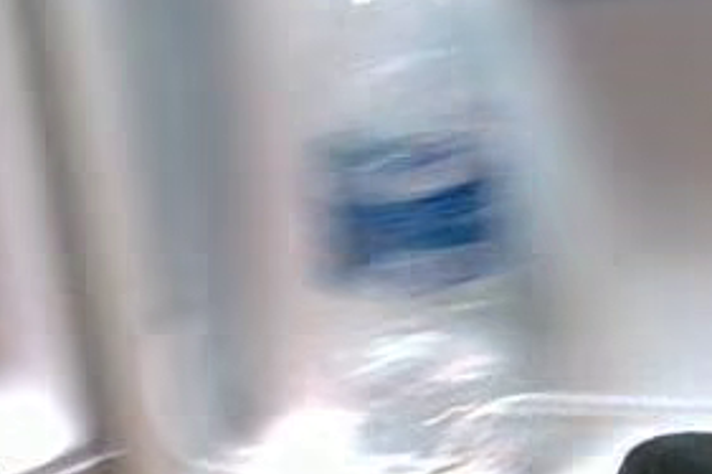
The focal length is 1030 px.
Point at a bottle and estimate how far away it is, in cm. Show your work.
Position in the image: (419, 267)
Opposite edges: (324, 224), (501, 209)
Apparent size = √((501 − 324)² + (224 − 209)²) = 178 px
Physical size ≈ 6.0 cm
Depth = focal length × physical size ÷ apparent size = 1030 × 6.0 ÷ 178 = 34.7 cm
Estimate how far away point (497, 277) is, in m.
0.360
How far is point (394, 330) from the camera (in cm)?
37.7
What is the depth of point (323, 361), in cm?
36.7
